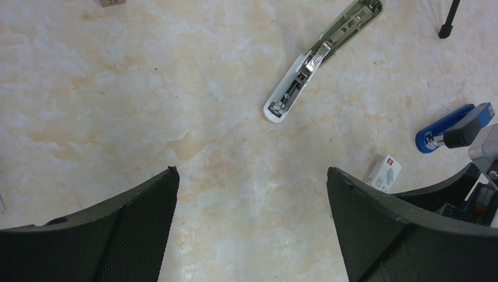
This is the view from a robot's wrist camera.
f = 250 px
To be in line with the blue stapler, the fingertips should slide 11.0 in right.
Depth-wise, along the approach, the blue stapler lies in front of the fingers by 6.1 in.
